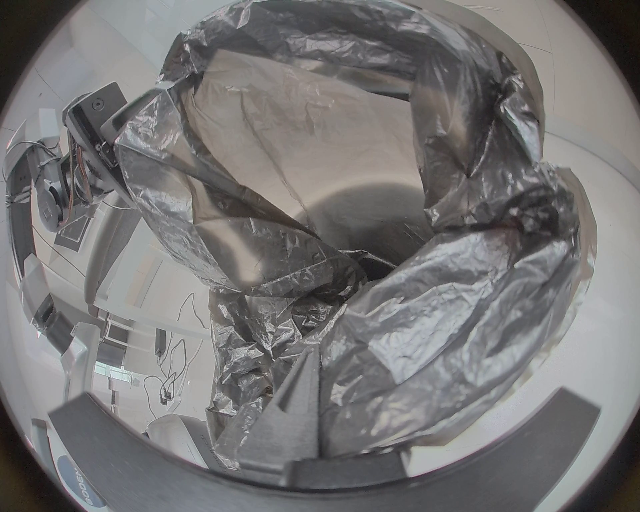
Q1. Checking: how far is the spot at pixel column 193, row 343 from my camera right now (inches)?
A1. 23.9 in

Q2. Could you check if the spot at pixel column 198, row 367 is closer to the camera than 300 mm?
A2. No

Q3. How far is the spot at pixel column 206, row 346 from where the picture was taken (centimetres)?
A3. 56.7 cm

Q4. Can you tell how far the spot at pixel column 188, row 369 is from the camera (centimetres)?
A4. 54.3 cm

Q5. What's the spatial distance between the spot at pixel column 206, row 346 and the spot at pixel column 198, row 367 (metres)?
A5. 0.101 m

